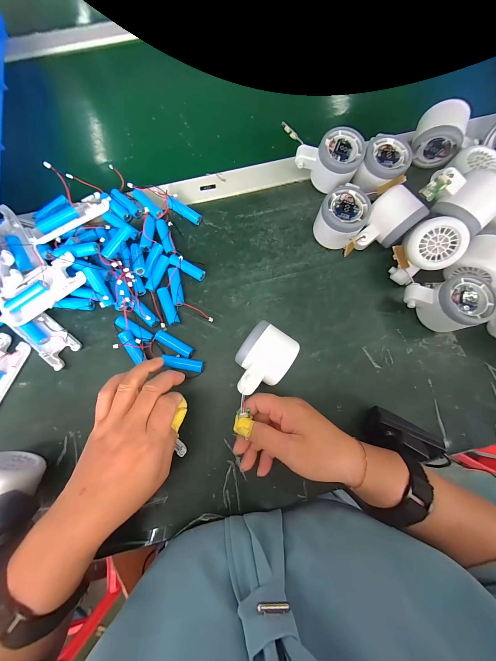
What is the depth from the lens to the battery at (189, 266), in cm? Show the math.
Edge pixels: (169, 256), (204, 277)
Physical size parallel to the image plane: about 5.4 cm
Size in the image = sqrt((204 - 169)^2 + (277 - 256)^2) = 41 px
Focal length: about 240 px
Depth = focal length * physical size / size in the image = 240 * 5.4 / 41 = 31.6 cm
